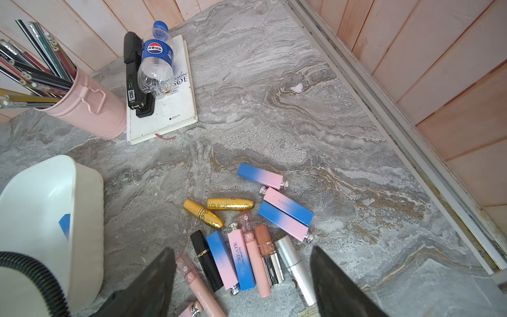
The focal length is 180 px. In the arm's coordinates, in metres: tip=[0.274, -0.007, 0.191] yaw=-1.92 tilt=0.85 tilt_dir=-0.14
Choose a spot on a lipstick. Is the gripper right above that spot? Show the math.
Lipstick: pixel (201, 247)
Spot straight below the gripper: (272, 239)
Offset right in the image ≈ -0.104 m
Offset up in the image ≈ -0.011 m
Image right, in the arm's axes = (cos(yaw), sin(yaw)) = (cos(-1.92), sin(-1.92)) = (-0.342, -0.940)
Image up, in the arm's axes = (-sin(yaw), cos(yaw)) = (0.940, -0.342)
Move = offset right * image right + offset up * image up = -0.104 * (-0.342, -0.940) + (-0.011) * (0.940, -0.342) = (0.025, 0.102) m
New position = tip + move = (0.274, -0.007) + (0.025, 0.102) = (0.299, 0.095) m
Distance to move = sqrt(0.025^2 + 0.102^2) = 0.105 m
Lined up (within 0.02 m)? 0.105 >= 0.02, so no
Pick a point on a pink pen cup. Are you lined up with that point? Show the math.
Pink pen cup: pixel (90, 108)
Spot straight below the gripper: (272, 239)
Offset right in the image ≈ -0.306 m
Offset up in the image ≈ 0.198 m
Image right, in the arm's axes = (cos(yaw), sin(yaw)) = (cos(-1.92), sin(-1.92)) = (-0.342, -0.940)
Image up, in the arm's axes = (-sin(yaw), cos(yaw)) = (0.940, -0.342)
Move = offset right * image right + offset up * image up = -0.306 * (-0.342, -0.940) + 0.198 * (0.940, -0.342) = (0.291, 0.220) m
New position = tip + move = (0.274, -0.007) + (0.291, 0.220) = (0.565, 0.213) m
Distance to move = sqrt(0.291^2 + 0.220^2) = 0.365 m
Lined up (within 0.02 m)? 0.365 >= 0.02, so no
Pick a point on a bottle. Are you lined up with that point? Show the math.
Bottle: pixel (155, 75)
Spot straight below the gripper: (272, 239)
Offset right in the image ≈ -0.190 m
Offset up in the image ≈ 0.254 m
Image right, in the arm's axes = (cos(yaw), sin(yaw)) = (cos(-1.92), sin(-1.92)) = (-0.342, -0.940)
Image up, in the arm's axes = (-sin(yaw), cos(yaw)) = (0.940, -0.342)
Move = offset right * image right + offset up * image up = -0.190 * (-0.342, -0.940) + 0.254 * (0.940, -0.342) = (0.304, 0.092) m
New position = tip + move = (0.274, -0.007) + (0.304, 0.092) = (0.578, 0.085) m
Distance to move = sqrt(0.304^2 + 0.092^2) = 0.318 m
Lined up (within 0.02 m)? 0.318 >= 0.02, so no
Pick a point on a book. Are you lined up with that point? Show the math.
Book: pixel (175, 115)
Spot straight below the gripper: (272, 239)
Offset right in the image ≈ -0.179 m
Offset up in the image ≈ 0.207 m
Image right, in the arm's axes = (cos(yaw), sin(yaw)) = (cos(-1.92), sin(-1.92)) = (-0.342, -0.940)
Image up, in the arm's axes = (-sin(yaw), cos(yaw)) = (0.940, -0.342)
Move = offset right * image right + offset up * image up = -0.179 * (-0.342, -0.940) + 0.207 * (0.940, -0.342) = (0.256, 0.097) m
New position = tip + move = (0.274, -0.007) + (0.256, 0.097) = (0.530, 0.090) m
Distance to move = sqrt(0.256^2 + 0.097^2) = 0.274 m
Lined up (within 0.02 m)? 0.274 >= 0.02, so no
